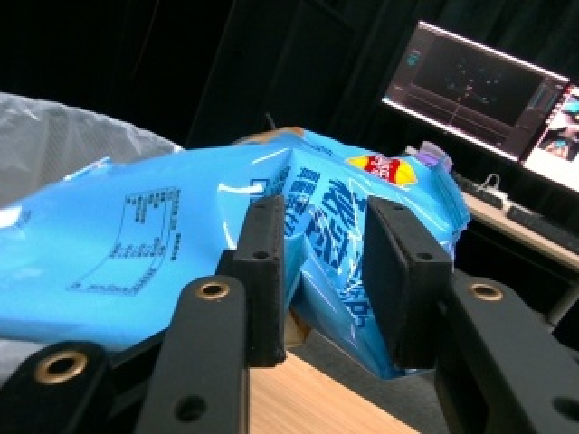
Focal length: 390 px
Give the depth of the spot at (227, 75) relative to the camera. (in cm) 127.3 centimetres.
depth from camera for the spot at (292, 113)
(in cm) 173.0 centimetres.
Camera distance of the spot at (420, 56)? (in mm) 1593 millimetres.
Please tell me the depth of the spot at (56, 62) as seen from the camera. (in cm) 114.2 centimetres.
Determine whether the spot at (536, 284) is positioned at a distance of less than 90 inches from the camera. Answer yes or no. Yes.
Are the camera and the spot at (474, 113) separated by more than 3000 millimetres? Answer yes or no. No.
